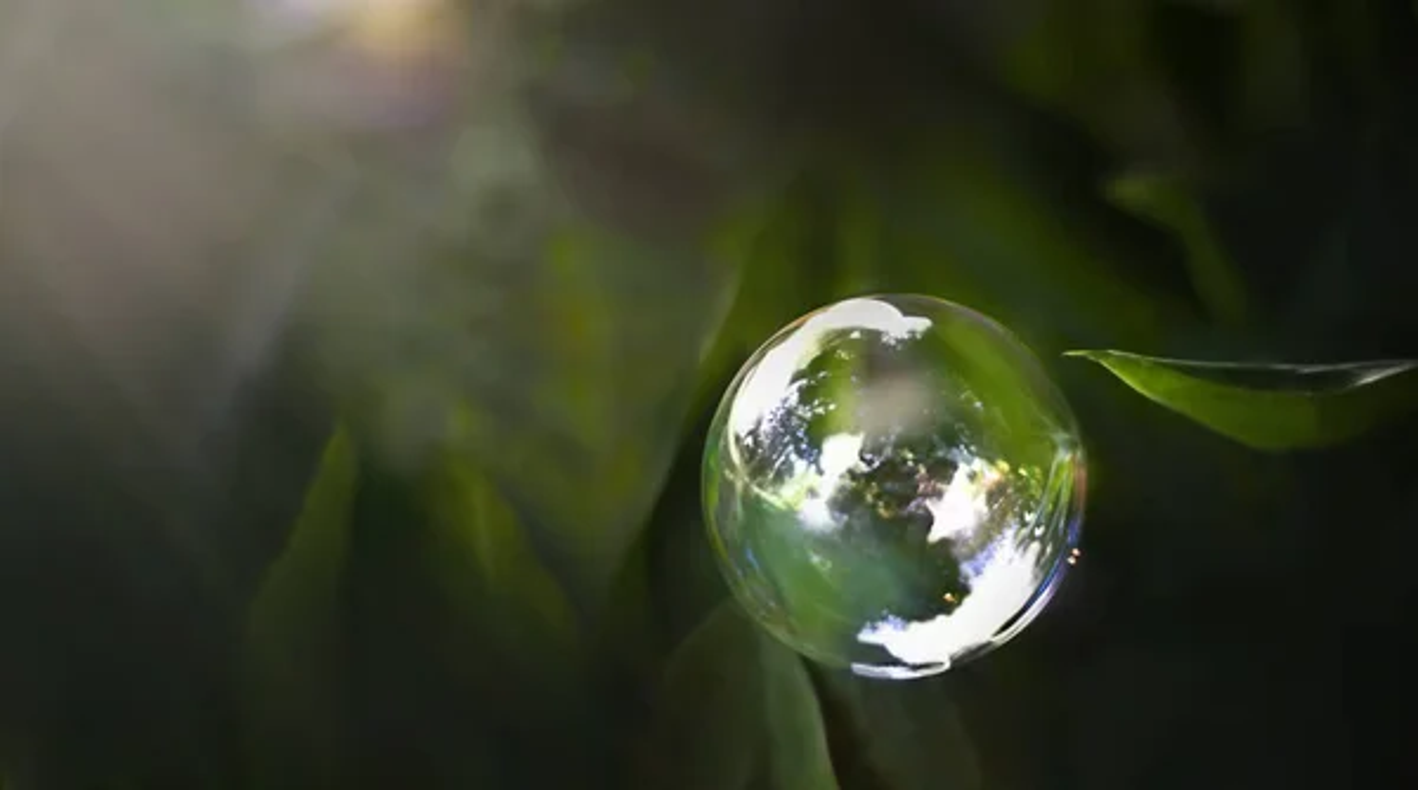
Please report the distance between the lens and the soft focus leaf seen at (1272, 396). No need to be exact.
It's roughly 23 cm from the lens.
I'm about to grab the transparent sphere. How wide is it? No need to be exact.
Probably around 4 cm.
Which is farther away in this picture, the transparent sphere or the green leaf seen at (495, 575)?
It would be the green leaf.
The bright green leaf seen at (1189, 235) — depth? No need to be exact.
24 cm or so.
